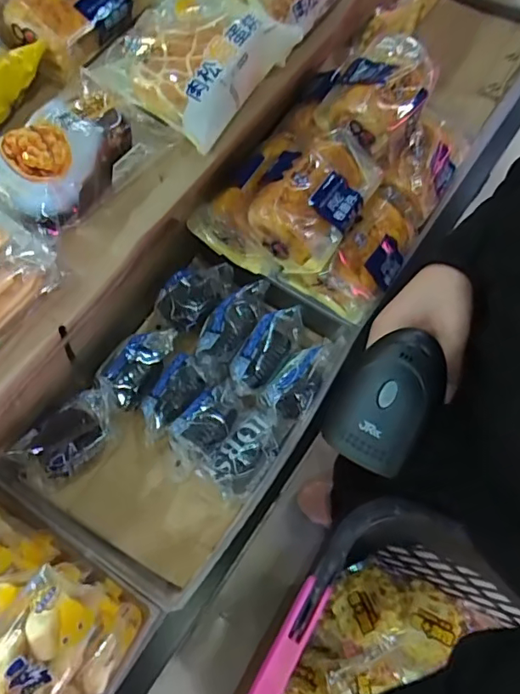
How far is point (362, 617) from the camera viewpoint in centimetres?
62.9

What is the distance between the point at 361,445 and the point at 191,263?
315 millimetres

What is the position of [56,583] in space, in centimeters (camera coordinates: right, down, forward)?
(-13.4, 15.6, 35.2)

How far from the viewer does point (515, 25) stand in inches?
29.95

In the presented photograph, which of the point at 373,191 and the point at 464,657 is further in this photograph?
the point at 373,191

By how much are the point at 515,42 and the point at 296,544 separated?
44.98 inches

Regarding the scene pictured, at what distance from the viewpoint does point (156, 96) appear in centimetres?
43.6

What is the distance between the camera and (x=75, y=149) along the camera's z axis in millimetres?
376

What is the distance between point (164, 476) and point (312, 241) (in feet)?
0.878

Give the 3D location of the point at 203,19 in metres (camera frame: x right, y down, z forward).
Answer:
(-0.047, -0.273, 0.444)

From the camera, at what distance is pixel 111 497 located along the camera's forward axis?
20.06 inches

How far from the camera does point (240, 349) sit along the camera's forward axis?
0.505 metres

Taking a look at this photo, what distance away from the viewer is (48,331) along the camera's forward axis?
1.264 ft

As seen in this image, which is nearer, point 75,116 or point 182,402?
point 75,116

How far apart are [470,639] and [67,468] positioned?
1.110 feet

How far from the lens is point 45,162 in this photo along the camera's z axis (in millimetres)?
367

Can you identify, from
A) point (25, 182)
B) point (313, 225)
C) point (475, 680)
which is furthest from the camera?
point (313, 225)

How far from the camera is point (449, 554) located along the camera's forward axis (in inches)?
22.77

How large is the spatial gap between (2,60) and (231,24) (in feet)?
0.611

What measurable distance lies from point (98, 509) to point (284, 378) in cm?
21.3

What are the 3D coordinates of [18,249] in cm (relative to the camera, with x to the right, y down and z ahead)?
(-15.8, -6.4, 35.0)

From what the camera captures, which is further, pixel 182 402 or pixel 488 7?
pixel 488 7

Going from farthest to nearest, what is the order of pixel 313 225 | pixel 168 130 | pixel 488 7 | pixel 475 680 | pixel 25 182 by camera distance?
pixel 488 7 > pixel 313 225 > pixel 168 130 > pixel 25 182 > pixel 475 680
